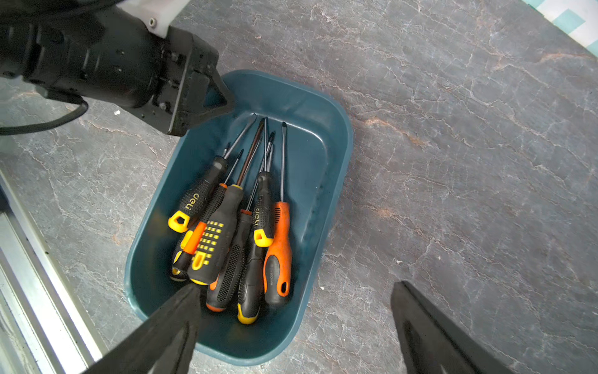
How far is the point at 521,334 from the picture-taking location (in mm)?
230

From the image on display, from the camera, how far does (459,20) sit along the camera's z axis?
0.320 m

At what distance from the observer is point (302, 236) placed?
25.3 centimetres

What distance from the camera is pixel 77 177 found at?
0.273 meters

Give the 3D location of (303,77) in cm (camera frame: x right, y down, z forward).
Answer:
(1.2, -14.0, 30.3)

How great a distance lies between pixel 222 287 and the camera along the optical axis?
20.8 centimetres

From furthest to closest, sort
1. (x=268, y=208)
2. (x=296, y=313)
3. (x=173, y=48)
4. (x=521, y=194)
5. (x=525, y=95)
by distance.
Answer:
(x=525, y=95) → (x=521, y=194) → (x=268, y=208) → (x=296, y=313) → (x=173, y=48)

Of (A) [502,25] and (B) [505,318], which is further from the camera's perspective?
(A) [502,25]

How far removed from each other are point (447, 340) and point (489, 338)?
0.264 meters

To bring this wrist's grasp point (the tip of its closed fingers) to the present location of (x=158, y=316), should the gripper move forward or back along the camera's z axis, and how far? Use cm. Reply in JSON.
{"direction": "back", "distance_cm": 2.5}

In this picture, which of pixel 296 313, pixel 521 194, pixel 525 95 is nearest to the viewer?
pixel 296 313

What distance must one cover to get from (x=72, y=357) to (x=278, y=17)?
0.482m

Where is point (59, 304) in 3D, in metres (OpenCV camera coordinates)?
(-0.274, 0.134, 0.243)

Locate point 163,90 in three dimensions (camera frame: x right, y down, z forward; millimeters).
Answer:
(-103, -66, 163)

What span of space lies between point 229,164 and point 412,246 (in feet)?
0.807

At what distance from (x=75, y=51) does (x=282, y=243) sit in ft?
0.660

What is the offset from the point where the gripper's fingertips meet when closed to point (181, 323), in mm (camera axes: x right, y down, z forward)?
(-47, -2, -17)

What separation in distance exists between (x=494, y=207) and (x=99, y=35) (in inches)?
16.02

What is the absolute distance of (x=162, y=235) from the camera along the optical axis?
213 millimetres

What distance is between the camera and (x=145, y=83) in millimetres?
156

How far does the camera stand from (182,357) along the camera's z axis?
3.19 inches

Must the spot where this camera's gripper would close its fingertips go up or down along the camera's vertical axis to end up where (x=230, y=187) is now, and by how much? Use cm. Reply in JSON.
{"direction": "up", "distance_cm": 4.4}

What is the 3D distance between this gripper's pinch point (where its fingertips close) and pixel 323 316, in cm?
17.0

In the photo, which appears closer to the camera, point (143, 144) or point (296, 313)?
point (296, 313)

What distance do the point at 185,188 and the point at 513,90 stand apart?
0.453 m

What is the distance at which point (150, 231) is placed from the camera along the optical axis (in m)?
0.201

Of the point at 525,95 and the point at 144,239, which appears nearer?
the point at 144,239
